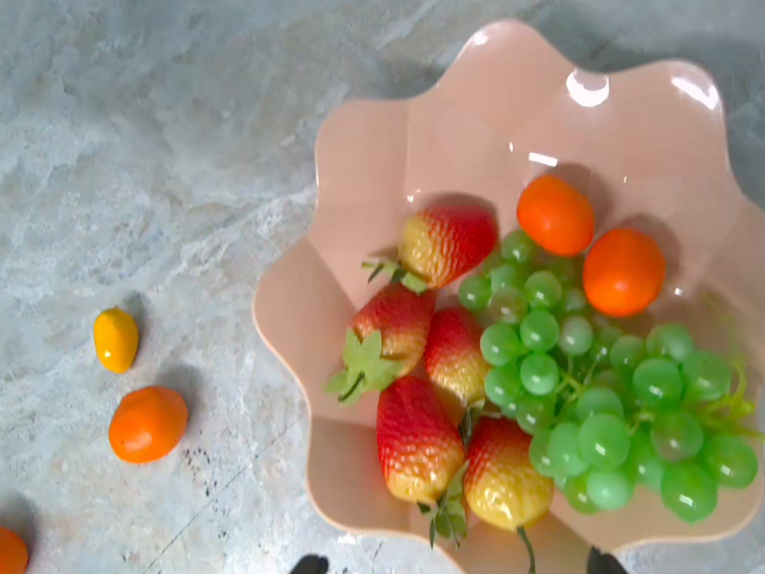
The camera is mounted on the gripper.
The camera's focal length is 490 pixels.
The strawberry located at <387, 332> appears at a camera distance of 10 inches.
